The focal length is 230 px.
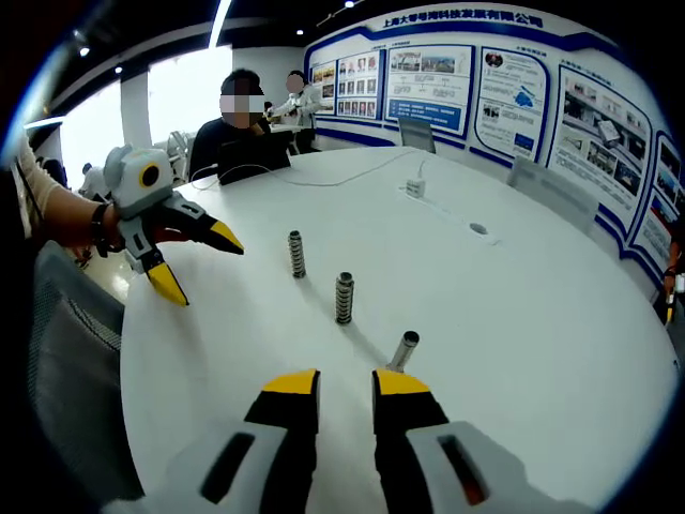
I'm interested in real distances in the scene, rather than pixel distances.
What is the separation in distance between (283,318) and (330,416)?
10.7 cm

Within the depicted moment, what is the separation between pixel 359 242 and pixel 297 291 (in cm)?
12.4

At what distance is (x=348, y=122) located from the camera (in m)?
2.996

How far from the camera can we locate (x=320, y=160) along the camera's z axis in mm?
712

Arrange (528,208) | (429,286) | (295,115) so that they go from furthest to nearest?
(295,115), (528,208), (429,286)

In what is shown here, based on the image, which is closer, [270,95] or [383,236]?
[383,236]

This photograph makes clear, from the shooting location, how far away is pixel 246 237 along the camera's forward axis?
33.1cm

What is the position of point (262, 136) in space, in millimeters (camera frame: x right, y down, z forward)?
(-228, -352, 516)

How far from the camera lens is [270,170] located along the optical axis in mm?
619

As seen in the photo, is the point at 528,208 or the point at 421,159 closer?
the point at 528,208

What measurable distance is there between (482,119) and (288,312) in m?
2.245

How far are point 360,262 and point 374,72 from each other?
10.279 feet

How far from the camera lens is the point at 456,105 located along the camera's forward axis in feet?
5.191

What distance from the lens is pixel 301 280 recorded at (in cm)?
26.1

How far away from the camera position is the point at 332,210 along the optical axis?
404mm

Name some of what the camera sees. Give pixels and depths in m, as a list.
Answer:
- bare pin [405, 351]: 0.141 m

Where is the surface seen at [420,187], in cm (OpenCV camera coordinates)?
(16.0, -16.7, 45.1)

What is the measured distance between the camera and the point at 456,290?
252 millimetres
